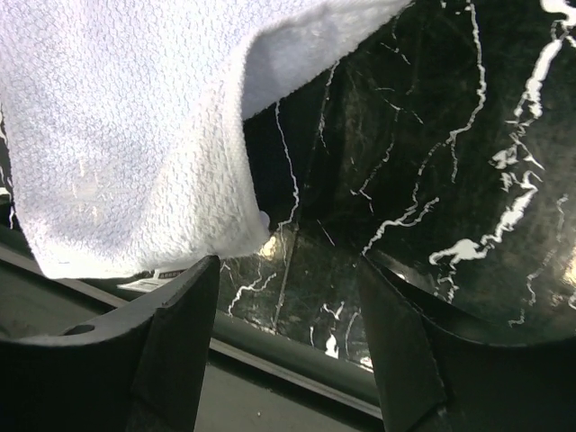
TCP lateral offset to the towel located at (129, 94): 82 millimetres to the left
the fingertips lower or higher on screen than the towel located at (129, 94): lower
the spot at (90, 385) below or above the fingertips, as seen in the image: below
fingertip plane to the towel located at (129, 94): 85 millimetres
